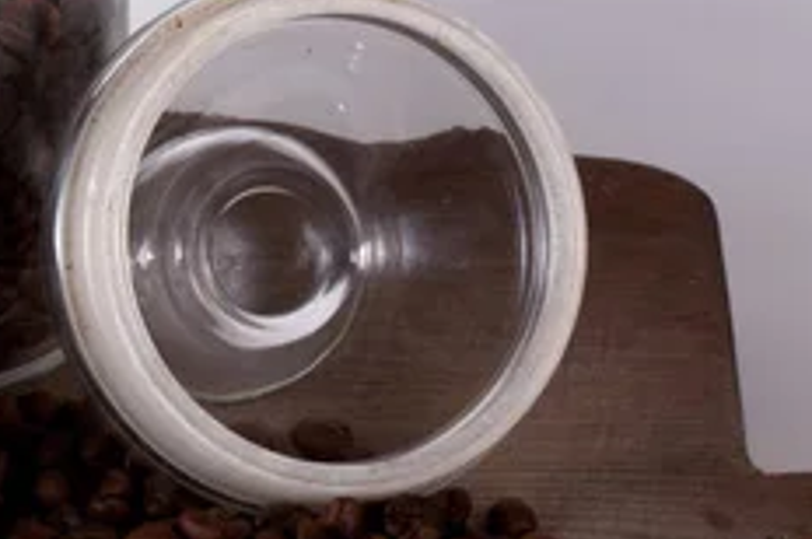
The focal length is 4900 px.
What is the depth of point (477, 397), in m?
0.907
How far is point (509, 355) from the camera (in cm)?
90.5
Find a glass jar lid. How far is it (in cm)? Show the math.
Pixel: (316, 239)
Opposite edges: (106, 71), (519, 414)
Span in pixels = √((519 - 106)² + (414 - 71)²) = 537 px
Real span ≈ 10.0 cm
Distance from the camera = focal length · real span / span in pixels = 4900 · 10.0 / 537 = 91.2 cm
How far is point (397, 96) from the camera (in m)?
0.912
